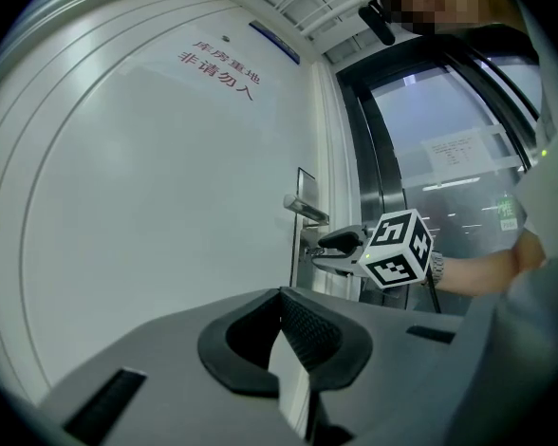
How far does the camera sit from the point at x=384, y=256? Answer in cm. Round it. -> Depth: 14 cm.
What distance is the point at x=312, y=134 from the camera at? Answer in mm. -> Around 394 mm.
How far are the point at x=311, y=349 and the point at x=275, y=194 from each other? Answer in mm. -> The distance is about 246 mm.
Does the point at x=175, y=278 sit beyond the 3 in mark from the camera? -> yes
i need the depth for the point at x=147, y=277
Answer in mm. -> Around 128 mm.
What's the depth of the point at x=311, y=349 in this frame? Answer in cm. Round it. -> It's 7 cm away.
